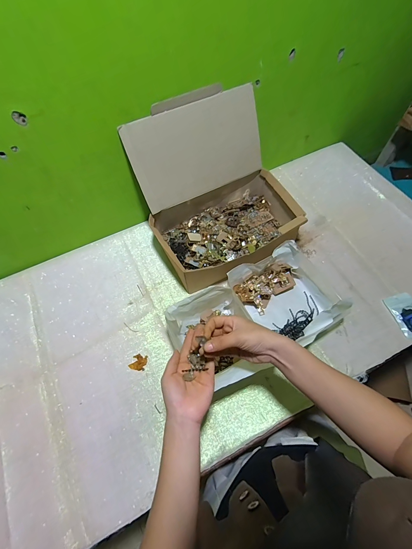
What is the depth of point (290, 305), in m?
0.540
